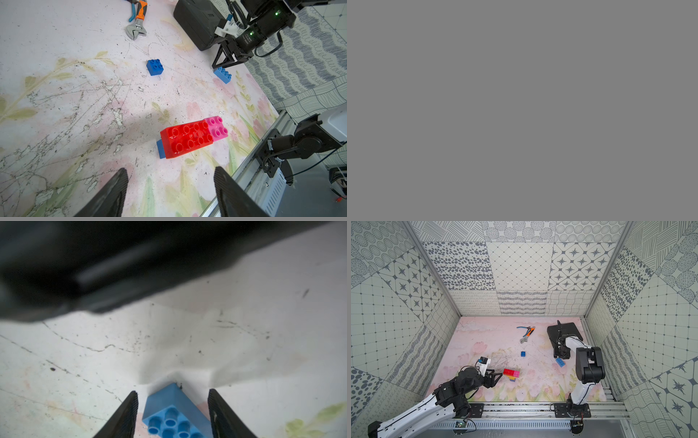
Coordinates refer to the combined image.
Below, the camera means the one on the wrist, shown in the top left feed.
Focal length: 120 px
> The red brick seen at (186, 139) closer than 4 inches to the fingertips? Return a boolean.
true
> how far should the hand go to the side and up or down to be in front of the loose blue square lego brick seen at (155, 67)
1.6 inches left / 1.2 inches up
> Teleop check — nudging the hand 1.8 inches forward, would it still be short of the pink brick seen at (216, 127)? Return a boolean.
true
> Report the distance the loose blue square lego brick seen at (155, 67) lies ahead of the fingertips along the gripper's heading.
9.7 inches
